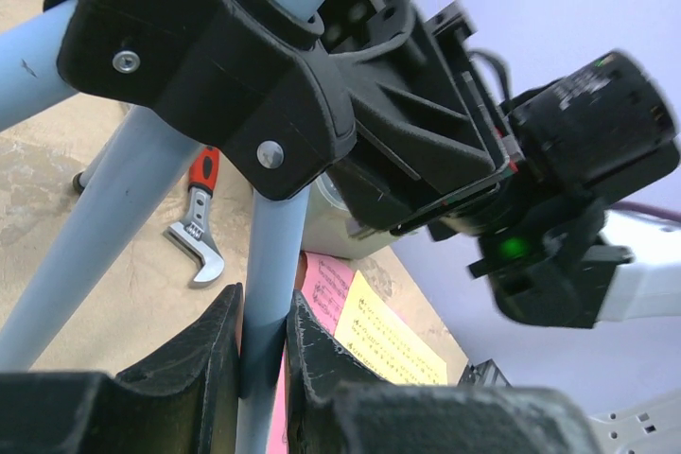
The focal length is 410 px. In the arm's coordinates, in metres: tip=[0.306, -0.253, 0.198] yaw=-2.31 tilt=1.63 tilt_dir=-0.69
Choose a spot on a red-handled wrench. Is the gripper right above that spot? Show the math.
Red-handled wrench: at (186, 232)
Spot straight below the gripper: (76, 442)
Gap right in the picture ≈ 0.030 m
Gap up in the picture ≈ 0.197 m
Picture right, in the arm's axes = (cos(yaw), sin(yaw)) = (cos(-2.31), sin(-2.31)) = (-0.674, -0.739)
Picture up, in the arm's axes = (-sin(yaw), cos(yaw)) = (0.739, -0.674)
Move = gap right · picture right + gap up · picture up = 0.030 · (-0.674, -0.739) + 0.197 · (0.739, -0.674) = (0.125, -0.155) m
Goal = tip + move = (0.306, -0.253) + (0.125, -0.155) = (0.431, -0.408) m
Length of the move = √(0.125² + (-0.155)²) = 0.199 m
Lined up (within 0.02 m)? 0.199 ≥ 0.02, so no
